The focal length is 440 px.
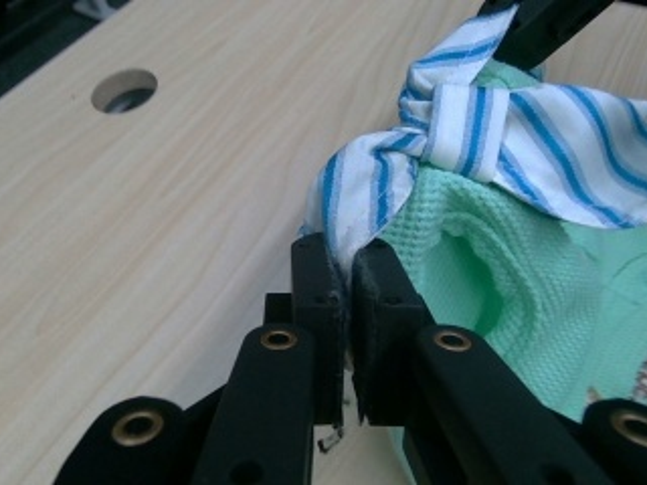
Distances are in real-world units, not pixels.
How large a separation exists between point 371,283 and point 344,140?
0.209 meters

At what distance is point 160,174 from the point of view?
26.8 centimetres

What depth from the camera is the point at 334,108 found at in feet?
0.959

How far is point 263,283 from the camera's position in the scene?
8.84 inches

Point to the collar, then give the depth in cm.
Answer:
[516, 130], 10.4 cm

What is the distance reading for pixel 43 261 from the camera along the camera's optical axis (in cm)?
23.7

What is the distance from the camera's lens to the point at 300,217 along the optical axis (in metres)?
0.247

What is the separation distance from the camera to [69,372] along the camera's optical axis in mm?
203

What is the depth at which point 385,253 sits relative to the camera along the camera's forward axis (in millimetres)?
91

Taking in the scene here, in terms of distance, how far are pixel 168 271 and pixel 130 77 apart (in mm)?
182

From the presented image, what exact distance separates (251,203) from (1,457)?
6.70 inches

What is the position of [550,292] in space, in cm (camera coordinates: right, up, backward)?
(5.8, -1.3, -11.5)

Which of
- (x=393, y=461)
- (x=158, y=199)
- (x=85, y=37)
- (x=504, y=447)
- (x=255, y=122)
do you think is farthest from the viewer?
(x=85, y=37)

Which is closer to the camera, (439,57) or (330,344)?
(330,344)

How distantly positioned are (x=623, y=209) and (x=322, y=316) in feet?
0.299

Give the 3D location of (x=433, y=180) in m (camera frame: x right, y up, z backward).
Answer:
(0.024, 0.014, -0.099)

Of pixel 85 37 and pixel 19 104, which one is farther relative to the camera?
pixel 85 37

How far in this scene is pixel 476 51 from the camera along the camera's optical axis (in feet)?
0.371
